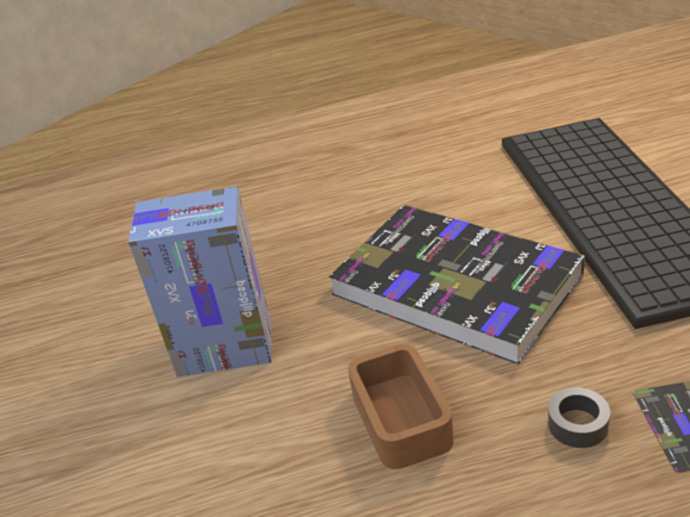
depth at the surface at column 243, row 214	0.730 m
3D dist the surface at column 380, row 500 to the keyboard located at column 612, row 215	0.411 m
distance from camera to the tray located at column 401, row 406	0.702 m
closer one (the surface at column 472, row 430, the keyboard located at column 612, row 215)	The surface at column 472, row 430
distance camera to the book located at column 460, row 281	0.791 m
the surface at column 251, row 322 z-depth	0.736 m
